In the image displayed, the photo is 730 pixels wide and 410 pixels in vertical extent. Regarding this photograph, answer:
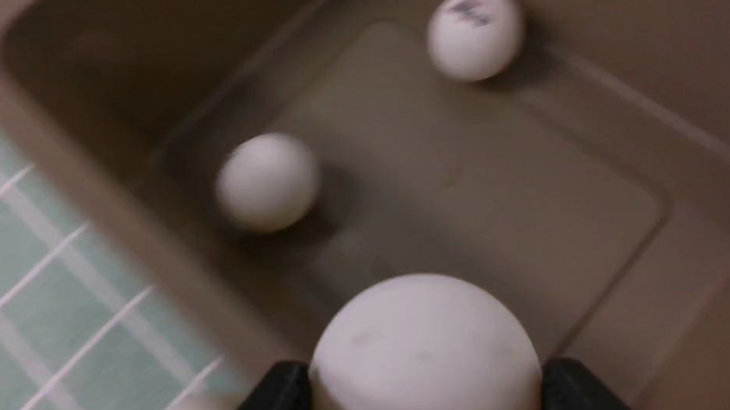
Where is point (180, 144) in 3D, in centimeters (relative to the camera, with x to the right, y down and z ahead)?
(-8.7, -2.8, 34.0)

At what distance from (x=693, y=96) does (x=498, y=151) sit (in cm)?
8.8

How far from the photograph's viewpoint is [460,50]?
314 millimetres

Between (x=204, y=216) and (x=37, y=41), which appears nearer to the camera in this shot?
(x=37, y=41)

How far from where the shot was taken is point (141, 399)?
0.29 m

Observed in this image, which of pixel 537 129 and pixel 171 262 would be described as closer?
pixel 171 262

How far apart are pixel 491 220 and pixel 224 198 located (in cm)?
11.5

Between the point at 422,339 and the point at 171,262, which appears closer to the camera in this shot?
the point at 422,339

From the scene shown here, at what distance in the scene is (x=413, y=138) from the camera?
330 millimetres

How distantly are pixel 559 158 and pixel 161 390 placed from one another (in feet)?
0.65

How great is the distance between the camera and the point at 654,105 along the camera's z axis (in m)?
0.32

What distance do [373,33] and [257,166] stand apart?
112 mm

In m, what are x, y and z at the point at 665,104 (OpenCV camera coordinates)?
(0.138, -0.046, 0.319)

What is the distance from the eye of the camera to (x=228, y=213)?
0.32 meters

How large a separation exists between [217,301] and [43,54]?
0.453 feet

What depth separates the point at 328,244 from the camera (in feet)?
1.01

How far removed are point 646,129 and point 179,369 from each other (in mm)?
230

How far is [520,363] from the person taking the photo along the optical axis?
0.344 feet

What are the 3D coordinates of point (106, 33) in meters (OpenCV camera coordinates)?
(-0.102, -0.067, 0.288)

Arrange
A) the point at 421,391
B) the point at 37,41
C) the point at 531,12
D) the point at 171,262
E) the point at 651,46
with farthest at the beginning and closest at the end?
the point at 531,12 > the point at 651,46 > the point at 37,41 > the point at 171,262 > the point at 421,391

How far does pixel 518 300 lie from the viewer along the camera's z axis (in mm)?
288

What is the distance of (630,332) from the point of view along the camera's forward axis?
0.28 m

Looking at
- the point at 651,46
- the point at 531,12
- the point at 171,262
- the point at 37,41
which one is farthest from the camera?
the point at 531,12
